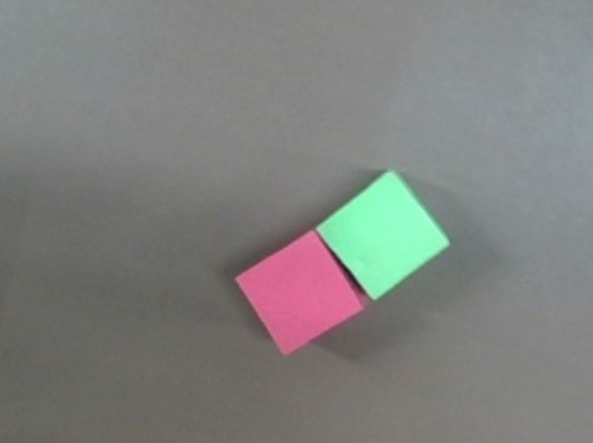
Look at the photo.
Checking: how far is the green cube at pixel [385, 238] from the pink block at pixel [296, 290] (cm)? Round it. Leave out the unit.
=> 7
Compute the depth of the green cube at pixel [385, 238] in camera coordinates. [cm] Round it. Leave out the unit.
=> 50
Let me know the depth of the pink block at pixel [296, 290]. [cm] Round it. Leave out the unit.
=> 50
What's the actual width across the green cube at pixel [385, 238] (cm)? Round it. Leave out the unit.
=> 6
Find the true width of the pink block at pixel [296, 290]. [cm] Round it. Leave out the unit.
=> 6
